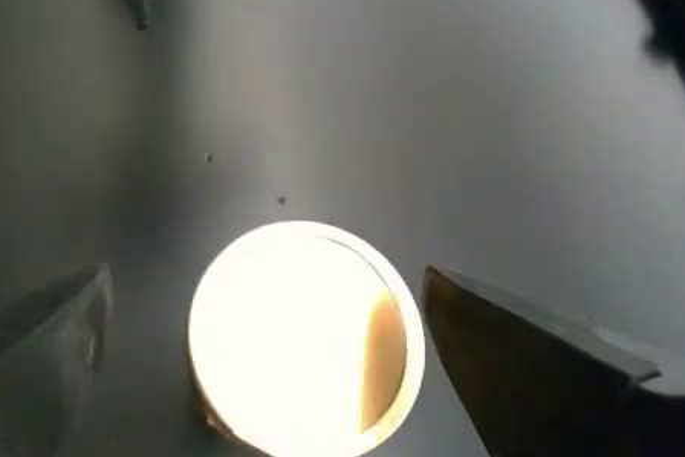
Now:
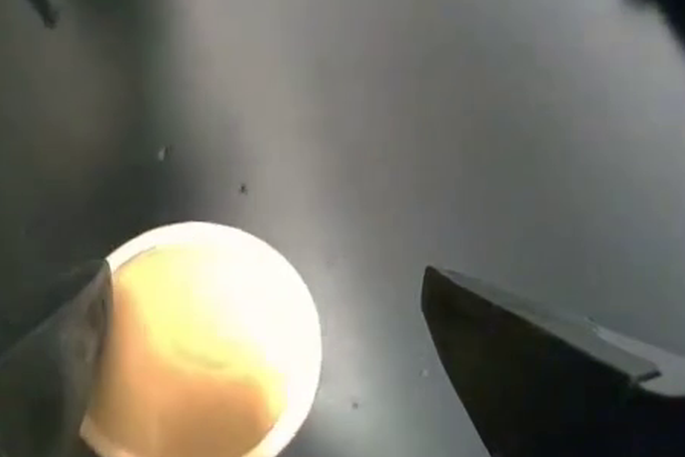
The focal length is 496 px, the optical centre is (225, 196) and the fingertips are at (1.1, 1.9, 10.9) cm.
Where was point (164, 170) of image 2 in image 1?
[198, 177]
